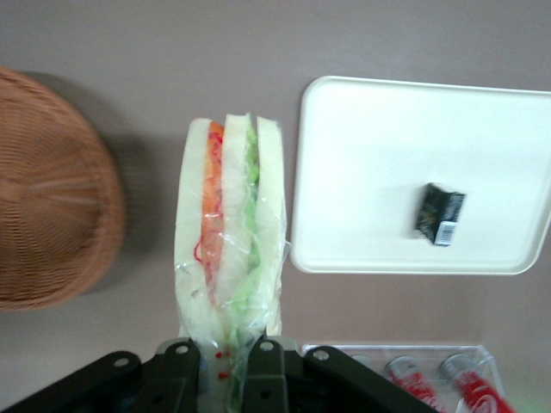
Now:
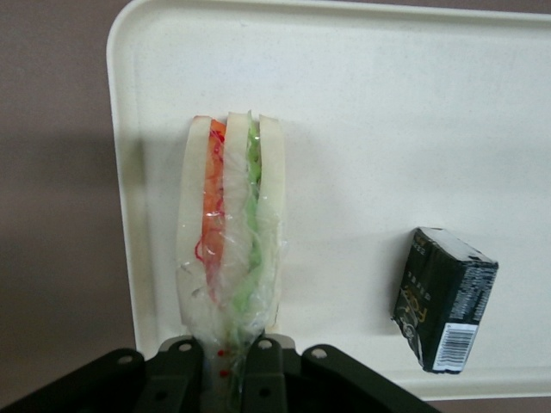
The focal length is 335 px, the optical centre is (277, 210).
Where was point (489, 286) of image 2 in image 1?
[462, 204]
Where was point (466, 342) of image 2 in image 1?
[451, 230]
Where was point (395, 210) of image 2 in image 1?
[419, 174]
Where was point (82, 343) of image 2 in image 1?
hidden
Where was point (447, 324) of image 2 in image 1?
[442, 222]
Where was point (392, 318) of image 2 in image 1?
[416, 228]
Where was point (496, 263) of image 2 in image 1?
[465, 193]
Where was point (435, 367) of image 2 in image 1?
[436, 242]
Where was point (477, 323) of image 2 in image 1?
[456, 221]
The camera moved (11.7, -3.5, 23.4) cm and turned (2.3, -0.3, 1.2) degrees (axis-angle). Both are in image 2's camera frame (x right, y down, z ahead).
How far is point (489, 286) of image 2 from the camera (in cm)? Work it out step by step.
Same point in image 1: (462, 204)
Lens distortion: small
Without the rotation = (462, 204) rotated by (-2.3, 0.3, -1.2) degrees = (464, 214)
Disparity in y = 214 - 286 = -72 px
Pixels from centre = 214 - 210 = 4 px
Depth = (focal length * move down - pixels from centre * move ahead) / disparity = (335 * (-3.5) - 4 * 23.4) / (-72) = (-1172.5 - 93.6) / (-72) = -1266.1 / (-72) = 17.6 cm
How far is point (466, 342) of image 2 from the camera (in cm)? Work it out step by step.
Same point in image 1: (451, 230)
Lens distortion: small
Without the rotation = (451, 230) rotated by (-2.3, 0.3, -1.2) degrees = (454, 240)
Disparity in y = 240 - 342 = -102 px
Pixels from centre = 240 - 210 = 30 px
Depth = (focal length * move down - pixels from centre * move ahead) / disparity = (335 * (-3.5) - 30 * 23.4) / (-102) = (-1172.5 - 702) / (-102) = -1874.5 / (-102) = 18.4 cm
